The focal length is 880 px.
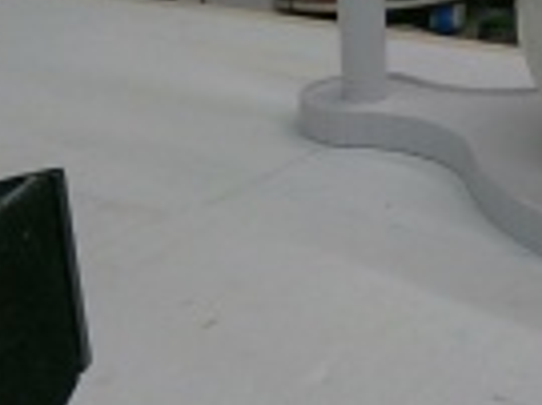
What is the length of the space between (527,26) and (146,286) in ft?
0.475

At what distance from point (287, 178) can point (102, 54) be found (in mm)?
228

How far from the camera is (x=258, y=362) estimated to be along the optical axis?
0.233 m

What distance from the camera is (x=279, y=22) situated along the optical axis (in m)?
0.560

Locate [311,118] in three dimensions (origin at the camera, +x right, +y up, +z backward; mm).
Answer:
(18, 36, -375)

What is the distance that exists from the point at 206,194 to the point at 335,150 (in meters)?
0.060

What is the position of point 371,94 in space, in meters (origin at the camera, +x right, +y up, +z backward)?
(0.044, 0.047, -0.372)

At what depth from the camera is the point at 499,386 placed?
0.693 ft

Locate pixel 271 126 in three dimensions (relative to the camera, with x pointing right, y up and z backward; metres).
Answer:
(0.001, 0.034, -0.393)

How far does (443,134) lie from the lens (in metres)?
0.335

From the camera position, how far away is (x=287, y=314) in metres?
0.252

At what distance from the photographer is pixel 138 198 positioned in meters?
0.334

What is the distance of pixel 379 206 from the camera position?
31.0 centimetres

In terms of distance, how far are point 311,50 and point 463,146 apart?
0.648 ft

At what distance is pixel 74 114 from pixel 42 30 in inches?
6.88

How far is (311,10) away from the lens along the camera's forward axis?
2977 mm

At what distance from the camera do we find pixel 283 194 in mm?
325

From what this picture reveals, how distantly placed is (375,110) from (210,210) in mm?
85
